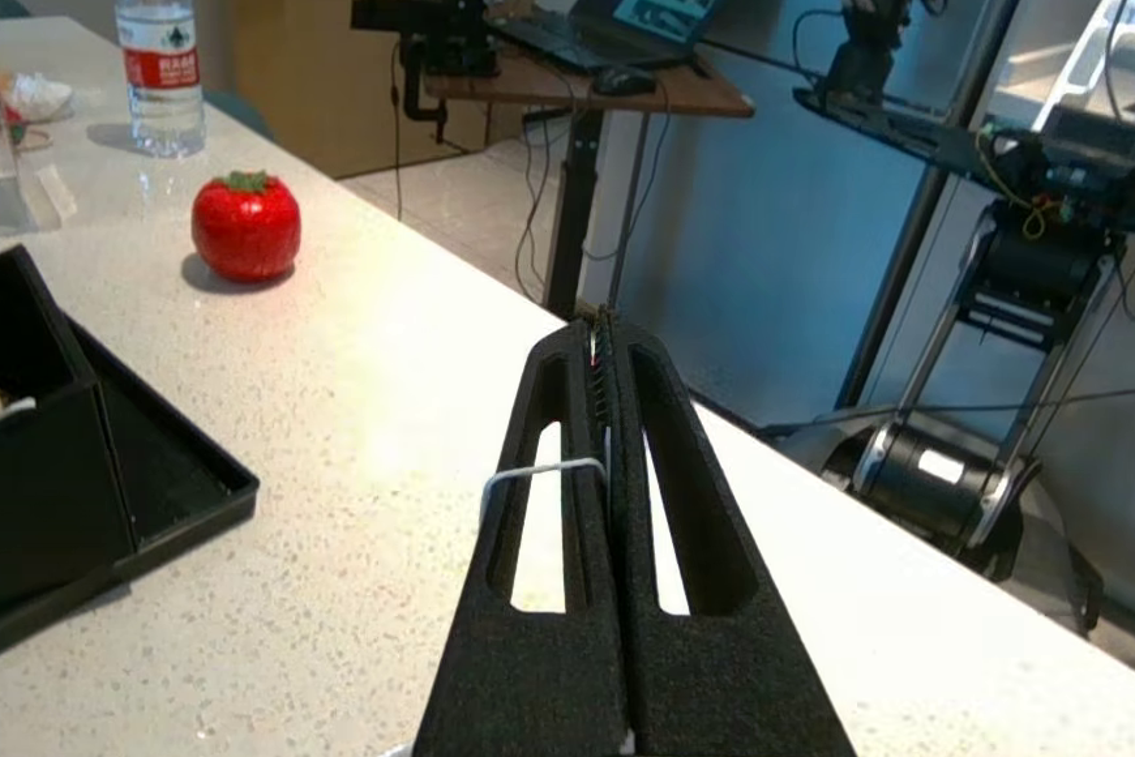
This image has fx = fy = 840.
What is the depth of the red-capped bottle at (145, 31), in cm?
73.2
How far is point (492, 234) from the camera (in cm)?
266.4
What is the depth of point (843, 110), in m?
1.218
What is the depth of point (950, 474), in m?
1.071
